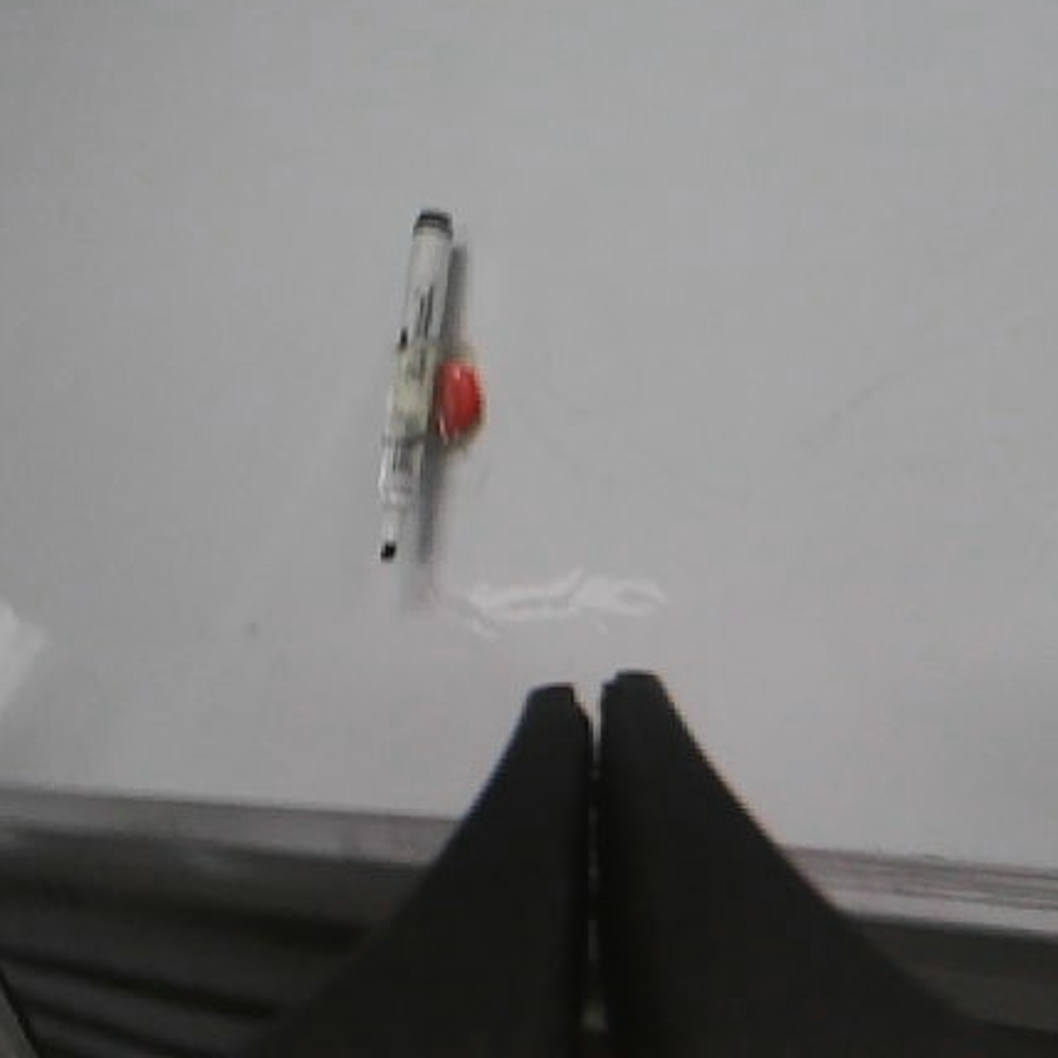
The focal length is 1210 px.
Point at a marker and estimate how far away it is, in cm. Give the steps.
Position in the image: (431, 231)
Opposite edges: (389, 560), (437, 210)
Size in pixels = sqrt((437 - 389)^2 + (560 - 210)^2) = 353 px
Real size: about 13.5 cm
Distance from the camera = focal length * real size / size in pixels = 1210 * 13.5 / 353 = 46.3 cm
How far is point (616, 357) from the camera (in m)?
0.430
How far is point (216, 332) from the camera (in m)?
0.542
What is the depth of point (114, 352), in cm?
57.7
